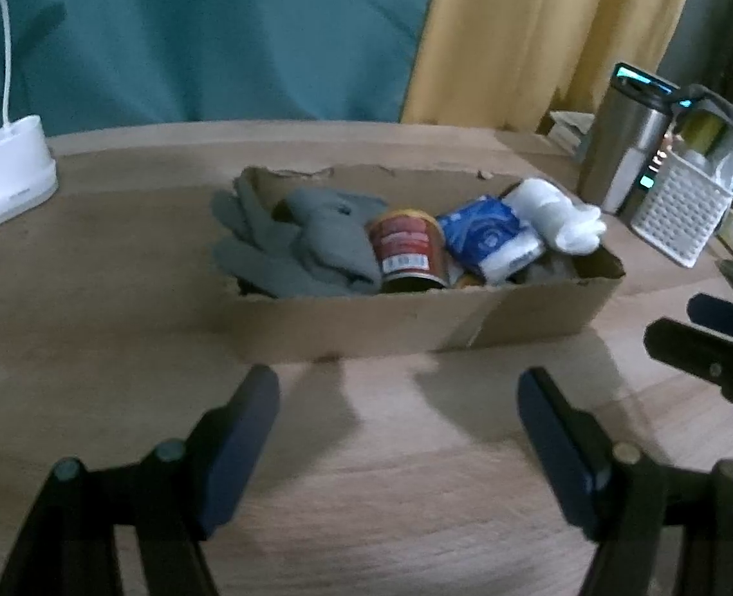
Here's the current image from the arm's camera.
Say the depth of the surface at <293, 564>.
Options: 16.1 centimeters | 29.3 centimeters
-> 16.1 centimeters
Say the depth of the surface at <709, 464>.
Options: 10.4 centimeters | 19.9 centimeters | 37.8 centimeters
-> 19.9 centimeters
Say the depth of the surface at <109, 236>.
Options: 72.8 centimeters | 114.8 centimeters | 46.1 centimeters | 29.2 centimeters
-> 29.2 centimeters
